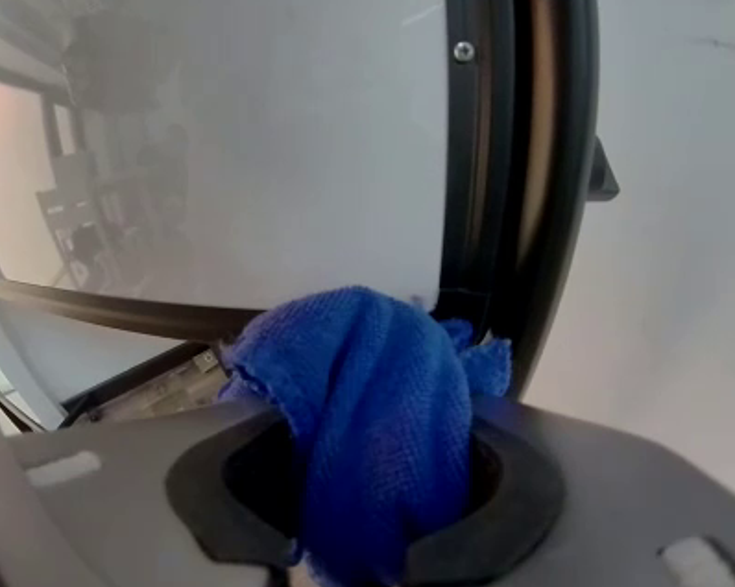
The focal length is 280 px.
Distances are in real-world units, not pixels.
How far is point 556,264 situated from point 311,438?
93mm

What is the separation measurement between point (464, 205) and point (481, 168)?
13 millimetres

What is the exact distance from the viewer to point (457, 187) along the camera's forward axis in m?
0.080

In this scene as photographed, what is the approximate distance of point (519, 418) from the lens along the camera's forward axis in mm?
76

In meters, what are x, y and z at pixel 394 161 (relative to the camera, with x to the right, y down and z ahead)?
(0.009, -0.041, 0.081)

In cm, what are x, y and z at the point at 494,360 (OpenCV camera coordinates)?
(4.6, 2.6, 9.9)

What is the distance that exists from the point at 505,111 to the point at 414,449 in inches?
3.85

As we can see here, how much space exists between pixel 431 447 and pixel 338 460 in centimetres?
2.7

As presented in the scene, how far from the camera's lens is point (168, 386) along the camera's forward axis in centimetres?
125.7

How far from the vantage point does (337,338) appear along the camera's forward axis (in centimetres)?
8.8

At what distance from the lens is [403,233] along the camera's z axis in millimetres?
94

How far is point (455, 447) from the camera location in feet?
0.250

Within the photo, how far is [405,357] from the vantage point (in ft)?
0.282

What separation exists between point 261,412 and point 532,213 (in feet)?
0.331

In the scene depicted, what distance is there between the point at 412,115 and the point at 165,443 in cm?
11.3

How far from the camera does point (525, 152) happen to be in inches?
2.69

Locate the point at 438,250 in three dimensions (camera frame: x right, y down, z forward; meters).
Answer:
(0.025, -0.015, 0.094)

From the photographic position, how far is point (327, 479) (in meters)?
0.078
